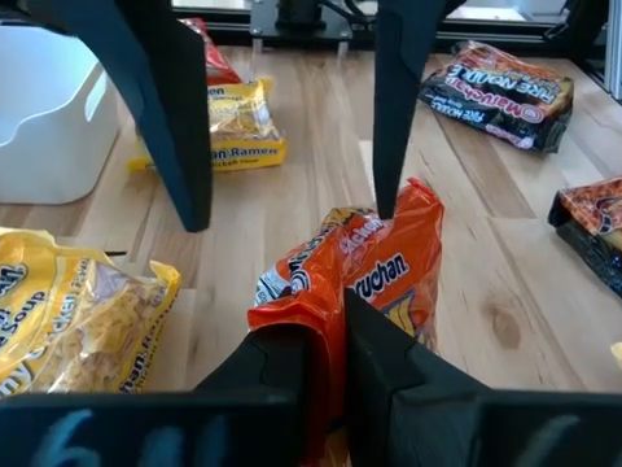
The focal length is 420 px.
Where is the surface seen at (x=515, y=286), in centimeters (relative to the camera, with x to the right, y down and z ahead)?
(14.1, 3.6, 29.9)

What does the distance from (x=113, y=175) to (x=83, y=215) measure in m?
0.049

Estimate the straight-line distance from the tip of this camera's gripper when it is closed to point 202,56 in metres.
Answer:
0.102

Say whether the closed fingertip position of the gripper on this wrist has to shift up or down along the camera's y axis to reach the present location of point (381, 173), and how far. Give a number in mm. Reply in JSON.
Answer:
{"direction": "up", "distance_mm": 36}

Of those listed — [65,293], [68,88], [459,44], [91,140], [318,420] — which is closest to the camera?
[318,420]

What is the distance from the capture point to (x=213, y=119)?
13.78 inches

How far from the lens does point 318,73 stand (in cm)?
49.4

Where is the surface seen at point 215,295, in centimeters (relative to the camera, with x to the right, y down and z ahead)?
(-6.2, 4.0, 26.8)

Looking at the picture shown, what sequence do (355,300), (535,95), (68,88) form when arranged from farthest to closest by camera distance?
(535,95), (68,88), (355,300)

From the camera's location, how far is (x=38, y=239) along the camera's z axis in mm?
229

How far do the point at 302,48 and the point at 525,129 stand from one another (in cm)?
28.4

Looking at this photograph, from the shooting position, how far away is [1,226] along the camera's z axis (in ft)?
0.949

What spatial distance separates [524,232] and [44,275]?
0.335 metres

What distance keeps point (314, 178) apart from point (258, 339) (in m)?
0.293

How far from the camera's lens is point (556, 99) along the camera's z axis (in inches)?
16.83

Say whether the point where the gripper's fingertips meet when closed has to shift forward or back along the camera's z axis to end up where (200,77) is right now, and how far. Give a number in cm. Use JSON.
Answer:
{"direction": "forward", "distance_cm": 3.5}

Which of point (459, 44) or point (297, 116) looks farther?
point (459, 44)

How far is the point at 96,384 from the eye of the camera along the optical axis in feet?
0.606

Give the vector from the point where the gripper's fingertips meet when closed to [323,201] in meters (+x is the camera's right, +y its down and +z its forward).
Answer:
(0.007, -0.046, 0.231)

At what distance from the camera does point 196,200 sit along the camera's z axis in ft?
0.419

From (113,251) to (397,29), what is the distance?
25.0 centimetres

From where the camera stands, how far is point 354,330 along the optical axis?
0.267 ft

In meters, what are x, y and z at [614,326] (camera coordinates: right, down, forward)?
(0.196, 0.060, 0.283)

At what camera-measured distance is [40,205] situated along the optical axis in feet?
1.011

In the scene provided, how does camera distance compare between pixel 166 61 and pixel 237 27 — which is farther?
pixel 237 27

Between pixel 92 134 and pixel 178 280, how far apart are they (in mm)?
161

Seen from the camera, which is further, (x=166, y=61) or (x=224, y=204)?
(x=224, y=204)
